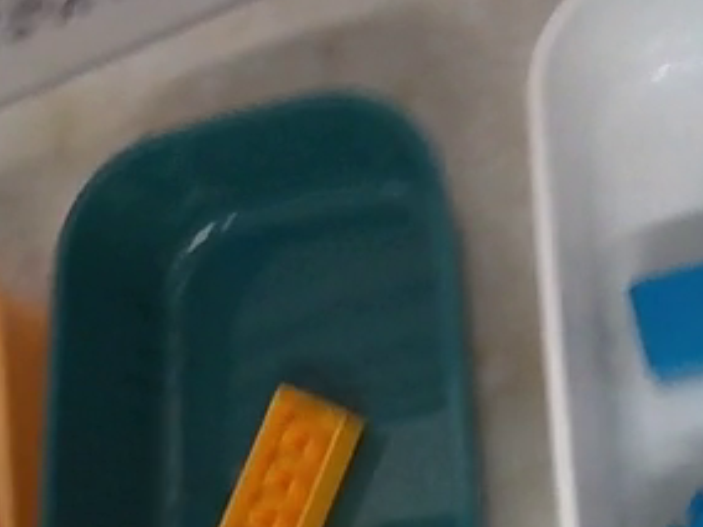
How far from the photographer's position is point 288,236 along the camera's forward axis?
426 mm

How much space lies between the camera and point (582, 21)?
1.113 feet

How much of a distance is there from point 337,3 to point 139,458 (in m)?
0.23

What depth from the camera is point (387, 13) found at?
44.6 centimetres

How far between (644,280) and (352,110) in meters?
0.12

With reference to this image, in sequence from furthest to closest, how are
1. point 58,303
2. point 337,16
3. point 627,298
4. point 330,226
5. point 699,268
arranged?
point 337,16 > point 330,226 > point 58,303 > point 627,298 > point 699,268

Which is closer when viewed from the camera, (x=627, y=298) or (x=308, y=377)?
(x=627, y=298)

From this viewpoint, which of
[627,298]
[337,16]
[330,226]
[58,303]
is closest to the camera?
[627,298]

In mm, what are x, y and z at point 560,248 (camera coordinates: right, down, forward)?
(68, -5, 318)

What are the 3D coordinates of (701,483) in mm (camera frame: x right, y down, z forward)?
(120, 75, 328)

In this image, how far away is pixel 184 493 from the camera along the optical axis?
0.41m

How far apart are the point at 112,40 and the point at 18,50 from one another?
0.154 feet

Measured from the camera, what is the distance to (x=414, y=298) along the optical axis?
39.3 cm

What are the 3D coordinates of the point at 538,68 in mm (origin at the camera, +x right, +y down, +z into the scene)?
(64, -66, 331)

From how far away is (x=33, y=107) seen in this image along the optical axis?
519 mm

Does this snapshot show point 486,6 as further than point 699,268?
Yes

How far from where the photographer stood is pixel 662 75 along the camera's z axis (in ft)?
1.22

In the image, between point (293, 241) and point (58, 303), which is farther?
point (293, 241)

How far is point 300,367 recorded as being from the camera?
1.333ft

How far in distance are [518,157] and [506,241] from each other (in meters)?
0.04

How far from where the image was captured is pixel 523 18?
416 millimetres

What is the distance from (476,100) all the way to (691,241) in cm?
11.1

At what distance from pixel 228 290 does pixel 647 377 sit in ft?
0.60
